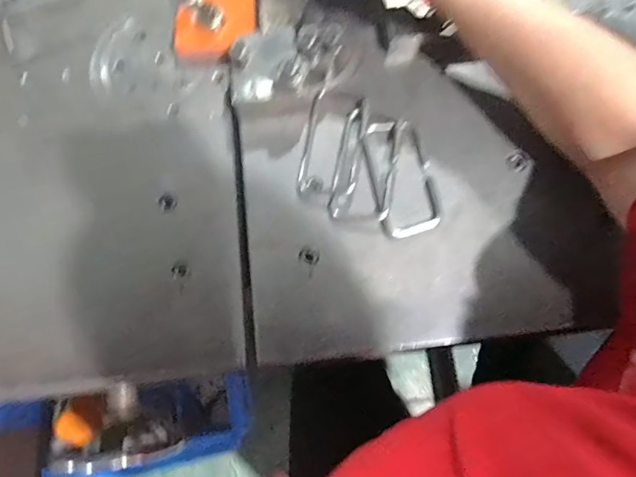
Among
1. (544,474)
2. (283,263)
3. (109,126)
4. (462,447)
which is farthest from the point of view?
(109,126)

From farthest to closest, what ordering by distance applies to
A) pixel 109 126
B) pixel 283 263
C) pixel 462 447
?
pixel 109 126
pixel 283 263
pixel 462 447

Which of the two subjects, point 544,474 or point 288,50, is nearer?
point 544,474

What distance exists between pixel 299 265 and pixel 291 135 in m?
0.120

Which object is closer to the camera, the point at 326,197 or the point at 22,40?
the point at 326,197

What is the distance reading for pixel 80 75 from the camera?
0.416 m

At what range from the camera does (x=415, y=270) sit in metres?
0.352

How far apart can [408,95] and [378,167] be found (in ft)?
0.254

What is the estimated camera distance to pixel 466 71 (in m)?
0.391

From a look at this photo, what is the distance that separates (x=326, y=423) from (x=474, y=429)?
0.377 metres

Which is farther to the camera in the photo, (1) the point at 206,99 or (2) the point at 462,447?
(1) the point at 206,99

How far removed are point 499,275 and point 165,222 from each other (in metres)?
0.286

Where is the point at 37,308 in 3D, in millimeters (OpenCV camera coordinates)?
(-234, 59, 358)

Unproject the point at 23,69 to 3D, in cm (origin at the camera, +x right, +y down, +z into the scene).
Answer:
(-28.5, -16.4, 41.7)

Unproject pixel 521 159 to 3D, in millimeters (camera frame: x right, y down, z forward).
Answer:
(179, -69, 372)

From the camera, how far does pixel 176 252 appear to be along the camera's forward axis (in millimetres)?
365

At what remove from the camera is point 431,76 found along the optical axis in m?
0.399

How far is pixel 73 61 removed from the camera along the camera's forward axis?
0.419 meters

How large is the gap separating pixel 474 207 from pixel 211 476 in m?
1.036

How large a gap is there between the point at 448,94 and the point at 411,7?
0.285 feet

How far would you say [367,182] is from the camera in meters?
0.372

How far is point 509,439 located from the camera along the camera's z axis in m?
0.261

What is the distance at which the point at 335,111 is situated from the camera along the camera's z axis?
0.391 metres
